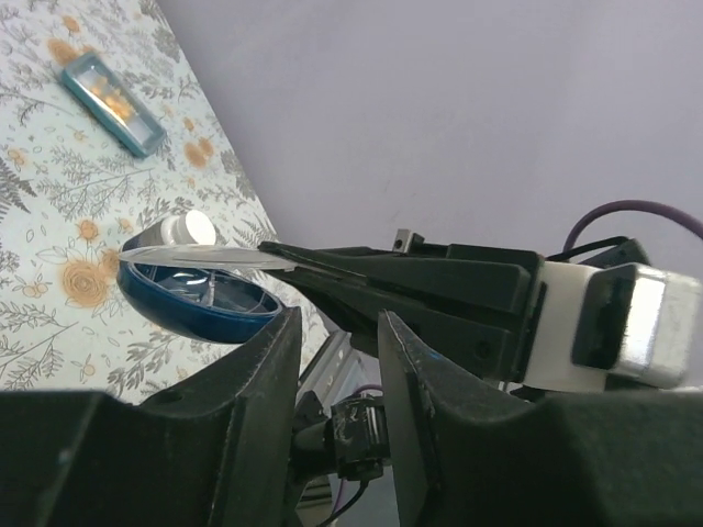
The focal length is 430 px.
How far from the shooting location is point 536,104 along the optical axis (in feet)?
1.993

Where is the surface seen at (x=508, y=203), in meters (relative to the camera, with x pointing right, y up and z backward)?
(0.252, 0.097, -0.655)

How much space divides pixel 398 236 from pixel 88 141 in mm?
364

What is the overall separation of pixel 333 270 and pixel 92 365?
26.4cm

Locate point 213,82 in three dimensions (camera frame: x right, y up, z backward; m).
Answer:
(-0.216, 0.309, -0.716)

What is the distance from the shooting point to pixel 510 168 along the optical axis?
640 millimetres

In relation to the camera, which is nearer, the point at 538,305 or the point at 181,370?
the point at 538,305

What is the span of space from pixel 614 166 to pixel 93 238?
660 millimetres

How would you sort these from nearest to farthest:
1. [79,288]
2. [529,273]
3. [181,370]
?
[529,273], [79,288], [181,370]

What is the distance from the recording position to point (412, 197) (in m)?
0.691

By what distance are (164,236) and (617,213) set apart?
605 mm

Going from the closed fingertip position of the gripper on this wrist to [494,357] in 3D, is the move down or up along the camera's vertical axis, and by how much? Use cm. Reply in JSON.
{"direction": "down", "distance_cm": 2.0}

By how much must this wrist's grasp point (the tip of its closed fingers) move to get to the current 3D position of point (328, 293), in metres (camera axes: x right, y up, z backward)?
(-0.005, 0.006, -0.056)

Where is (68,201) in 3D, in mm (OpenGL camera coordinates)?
(-254, 61, -394)

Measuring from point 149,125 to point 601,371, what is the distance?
0.522 meters

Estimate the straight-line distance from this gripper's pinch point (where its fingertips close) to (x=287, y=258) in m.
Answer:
0.066

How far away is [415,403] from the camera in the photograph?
3.31 inches

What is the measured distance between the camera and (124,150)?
0.481 metres

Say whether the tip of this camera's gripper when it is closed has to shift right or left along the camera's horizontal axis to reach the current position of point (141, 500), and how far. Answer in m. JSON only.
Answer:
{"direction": "left", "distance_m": 0.019}

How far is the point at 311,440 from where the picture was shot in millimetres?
509

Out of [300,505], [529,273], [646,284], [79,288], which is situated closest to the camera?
[646,284]

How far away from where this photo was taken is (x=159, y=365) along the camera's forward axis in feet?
1.359

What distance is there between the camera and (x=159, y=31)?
64.1 cm

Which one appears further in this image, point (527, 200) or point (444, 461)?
point (527, 200)

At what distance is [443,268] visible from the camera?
19.9 centimetres

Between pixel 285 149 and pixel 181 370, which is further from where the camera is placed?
pixel 285 149

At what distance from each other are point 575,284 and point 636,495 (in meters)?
0.182
